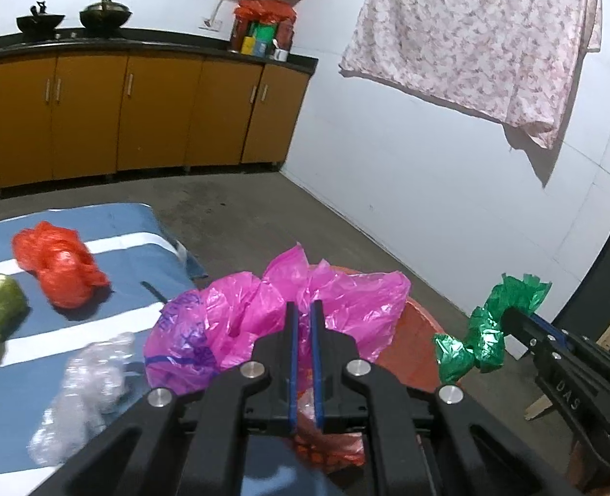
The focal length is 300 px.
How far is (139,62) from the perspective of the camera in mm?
1070

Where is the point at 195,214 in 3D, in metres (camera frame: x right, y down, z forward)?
(-0.531, -0.161, 1.370)

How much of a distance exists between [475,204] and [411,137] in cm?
45.5

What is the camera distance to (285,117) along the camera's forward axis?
1.842m

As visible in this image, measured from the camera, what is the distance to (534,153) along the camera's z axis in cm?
91.1

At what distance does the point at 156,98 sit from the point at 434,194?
1.467m

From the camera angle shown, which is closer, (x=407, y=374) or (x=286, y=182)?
(x=407, y=374)

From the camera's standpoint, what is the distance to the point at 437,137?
4.054ft

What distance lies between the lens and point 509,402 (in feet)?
2.833

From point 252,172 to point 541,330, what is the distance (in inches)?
78.83

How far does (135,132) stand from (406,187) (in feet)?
4.672

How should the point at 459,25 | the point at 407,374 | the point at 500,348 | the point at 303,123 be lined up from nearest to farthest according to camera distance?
the point at 500,348, the point at 407,374, the point at 459,25, the point at 303,123

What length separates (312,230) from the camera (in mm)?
1564

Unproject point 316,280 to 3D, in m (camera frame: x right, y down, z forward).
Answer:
(0.005, 0.015, 0.136)

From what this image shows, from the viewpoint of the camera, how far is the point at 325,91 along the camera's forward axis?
1678 millimetres

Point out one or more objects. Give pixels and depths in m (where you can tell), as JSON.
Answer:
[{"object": "pink plastic bag", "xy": [272, 310], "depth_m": 0.126}, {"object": "red bag", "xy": [58, 266], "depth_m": 0.204}, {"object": "red basin", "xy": [408, 334], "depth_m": 0.412}, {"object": "clear bag", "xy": [82, 387]}]

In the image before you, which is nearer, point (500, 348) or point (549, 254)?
point (500, 348)

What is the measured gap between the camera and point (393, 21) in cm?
120.8
